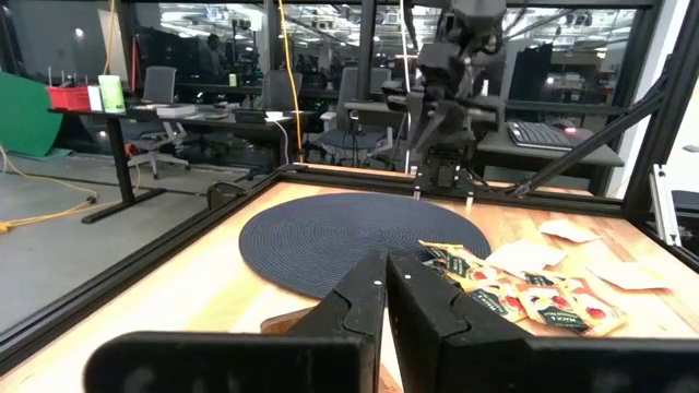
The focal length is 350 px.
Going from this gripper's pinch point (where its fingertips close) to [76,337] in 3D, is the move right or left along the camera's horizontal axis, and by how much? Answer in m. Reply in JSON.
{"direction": "left", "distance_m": 0.270}

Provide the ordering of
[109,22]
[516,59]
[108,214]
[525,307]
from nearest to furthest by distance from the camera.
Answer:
[525,307] < [108,214] < [516,59] < [109,22]

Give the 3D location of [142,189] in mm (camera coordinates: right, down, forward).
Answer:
(-1888, -108, 3155)

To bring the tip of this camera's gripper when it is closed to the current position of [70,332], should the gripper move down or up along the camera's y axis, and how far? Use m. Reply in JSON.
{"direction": "down", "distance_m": 0.106}

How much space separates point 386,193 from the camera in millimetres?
743

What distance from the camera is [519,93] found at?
10.829ft

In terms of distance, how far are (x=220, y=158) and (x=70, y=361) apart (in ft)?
11.82

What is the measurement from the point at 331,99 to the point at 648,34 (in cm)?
248.6

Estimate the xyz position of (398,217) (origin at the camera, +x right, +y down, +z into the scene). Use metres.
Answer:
(0.080, 0.029, 0.631)

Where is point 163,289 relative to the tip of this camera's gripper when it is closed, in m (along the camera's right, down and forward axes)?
(-0.228, 0.083, 0.295)

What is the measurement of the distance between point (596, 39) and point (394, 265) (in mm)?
3779

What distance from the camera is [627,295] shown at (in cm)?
43.2

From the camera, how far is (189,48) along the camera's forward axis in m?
3.62

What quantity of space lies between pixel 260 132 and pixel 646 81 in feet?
9.03

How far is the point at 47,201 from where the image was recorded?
287.5 cm

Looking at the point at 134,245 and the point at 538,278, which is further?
the point at 134,245

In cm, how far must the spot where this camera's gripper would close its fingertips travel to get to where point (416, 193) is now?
63.8

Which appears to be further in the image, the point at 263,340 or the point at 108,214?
the point at 108,214

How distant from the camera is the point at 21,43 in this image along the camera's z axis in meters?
3.57

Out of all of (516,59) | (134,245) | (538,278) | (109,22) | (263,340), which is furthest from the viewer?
(109,22)

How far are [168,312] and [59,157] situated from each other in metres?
4.85

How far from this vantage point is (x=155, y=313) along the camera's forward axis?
0.36 m

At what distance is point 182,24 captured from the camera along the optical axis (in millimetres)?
3575

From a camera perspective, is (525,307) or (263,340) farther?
(525,307)

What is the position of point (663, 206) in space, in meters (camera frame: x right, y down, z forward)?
(0.534, 0.009, 0.602)

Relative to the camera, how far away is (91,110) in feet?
7.42

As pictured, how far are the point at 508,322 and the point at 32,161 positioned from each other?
5234mm
